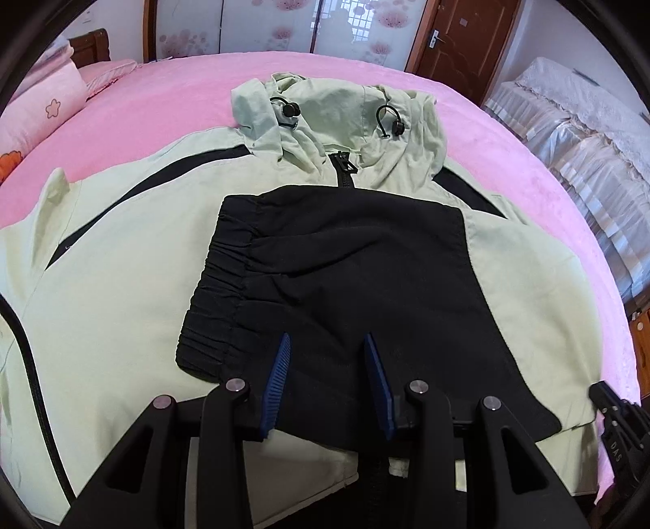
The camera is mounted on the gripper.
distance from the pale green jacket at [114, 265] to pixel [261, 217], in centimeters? Best guess: 10.0 cm.
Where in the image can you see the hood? [337, 110]
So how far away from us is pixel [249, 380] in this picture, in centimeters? It's 7.7 cm away.
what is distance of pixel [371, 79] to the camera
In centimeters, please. Close to 54.9 cm.
